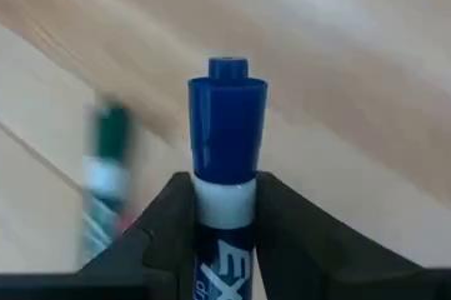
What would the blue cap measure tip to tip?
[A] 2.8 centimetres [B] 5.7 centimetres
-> A
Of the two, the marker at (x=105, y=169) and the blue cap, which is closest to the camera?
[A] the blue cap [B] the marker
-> A
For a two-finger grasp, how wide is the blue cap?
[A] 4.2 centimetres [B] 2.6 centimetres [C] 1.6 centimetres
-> C
